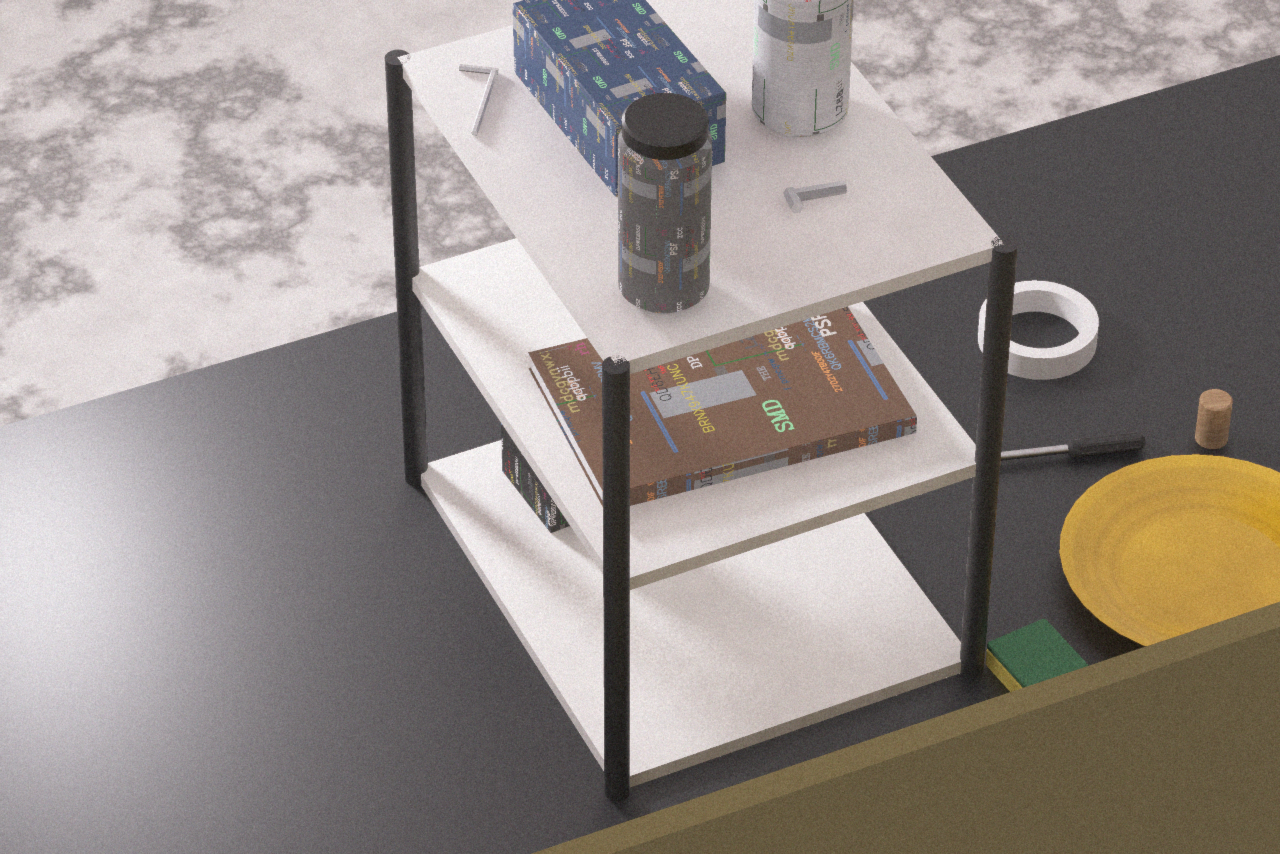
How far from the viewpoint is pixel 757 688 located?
3.26 metres

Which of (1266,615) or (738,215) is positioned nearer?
(1266,615)

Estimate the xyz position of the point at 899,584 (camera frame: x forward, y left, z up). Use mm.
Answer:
(3345, -206, -125)

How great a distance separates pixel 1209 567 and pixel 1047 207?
0.47 metres

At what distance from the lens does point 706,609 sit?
332.4 cm

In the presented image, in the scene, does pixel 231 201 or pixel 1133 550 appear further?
pixel 231 201

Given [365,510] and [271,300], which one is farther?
[271,300]

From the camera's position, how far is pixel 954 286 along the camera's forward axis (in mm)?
3636

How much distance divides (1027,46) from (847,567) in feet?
7.03

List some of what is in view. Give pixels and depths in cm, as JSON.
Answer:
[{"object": "book", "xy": [731, 405], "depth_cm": 316.3}, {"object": "hex key", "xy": [812, 193], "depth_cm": 303.5}]

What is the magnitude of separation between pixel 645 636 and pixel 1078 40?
226.9cm

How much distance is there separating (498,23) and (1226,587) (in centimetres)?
226.3

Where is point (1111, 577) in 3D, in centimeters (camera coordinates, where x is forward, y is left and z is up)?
(335.9, -37.6, -12.0)

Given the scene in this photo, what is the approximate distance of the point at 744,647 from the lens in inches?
129.62

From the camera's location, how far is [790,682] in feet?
10.71

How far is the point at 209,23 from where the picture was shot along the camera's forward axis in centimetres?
542.3

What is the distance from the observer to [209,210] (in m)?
5.14

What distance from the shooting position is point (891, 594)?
3.34m
